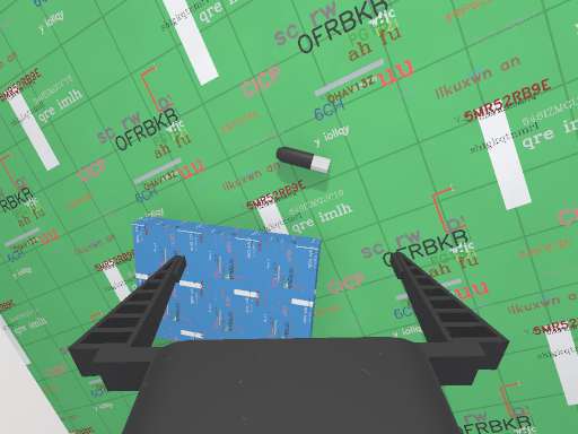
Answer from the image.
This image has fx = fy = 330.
foreground pick, the book @ x=230, y=279 vs the point at x=44, y=294 = the book @ x=230, y=279
the point at x=45, y=24 camera range = 30.6 cm
the point at x=44, y=430/the plug @ x=303, y=159 farther from lens = the point at x=44, y=430
true distance the book @ x=230, y=279 to the point at x=505, y=218 = 24.5 cm
the point at x=390, y=289 camera distance = 30.7 cm
